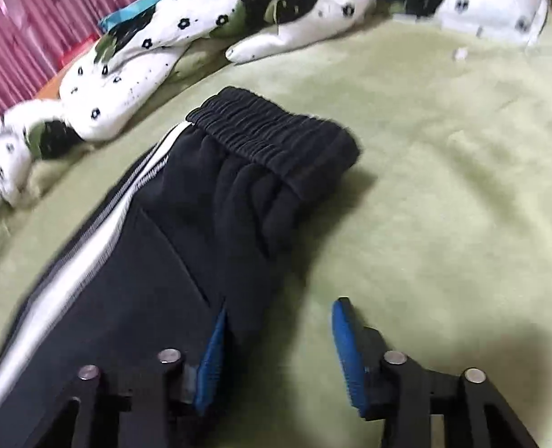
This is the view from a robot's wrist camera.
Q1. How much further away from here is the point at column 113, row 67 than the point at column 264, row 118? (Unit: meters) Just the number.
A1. 0.297

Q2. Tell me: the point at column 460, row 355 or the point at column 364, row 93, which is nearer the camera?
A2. point at column 460, row 355

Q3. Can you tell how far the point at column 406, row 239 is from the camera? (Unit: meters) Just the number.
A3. 0.132

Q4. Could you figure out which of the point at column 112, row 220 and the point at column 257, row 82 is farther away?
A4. point at column 257, row 82

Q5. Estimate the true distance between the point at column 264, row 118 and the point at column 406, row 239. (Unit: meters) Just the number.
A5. 0.114

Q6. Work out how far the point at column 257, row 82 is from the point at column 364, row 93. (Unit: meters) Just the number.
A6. 0.185

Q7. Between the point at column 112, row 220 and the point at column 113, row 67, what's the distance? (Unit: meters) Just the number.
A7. 0.474

